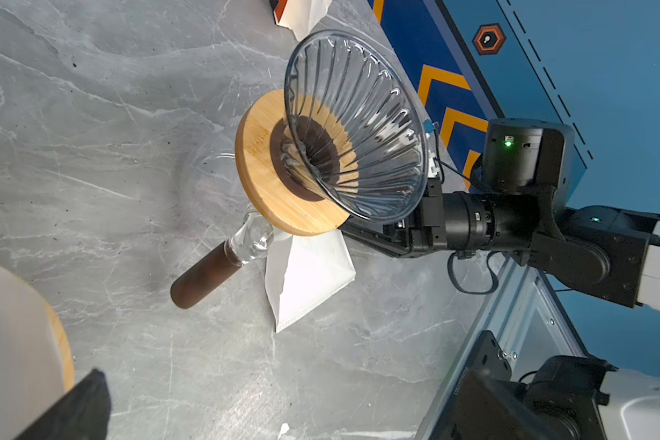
[INFO] L/R of the dark handle w.r.t. gripper: left
[INFO] TCP to the dark handle along tool axis: 0.13 m
